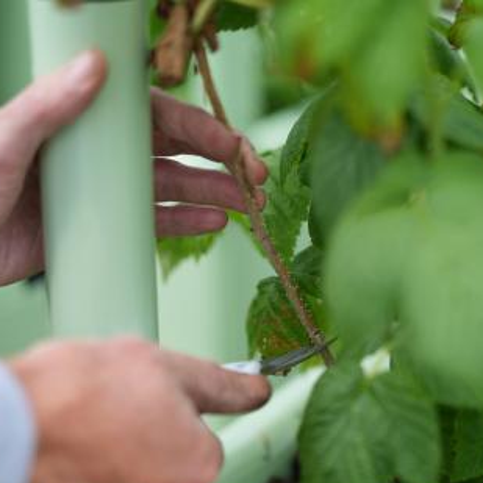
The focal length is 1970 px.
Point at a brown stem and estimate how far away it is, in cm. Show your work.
Location: (257, 214)
Edge pixels: (194, 42), (329, 364)
Span in pixels = sqrt((329 - 194)**2 + (364 - 42)**2) = 349 px
Physical span ~ 16.8 cm
Distance from the camera = focal length * physical span / span in pixels = 1970 * 16.8 / 349 = 94.8 cm
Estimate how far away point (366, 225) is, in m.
0.787
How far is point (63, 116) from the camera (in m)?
0.855
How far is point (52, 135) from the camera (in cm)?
86.8
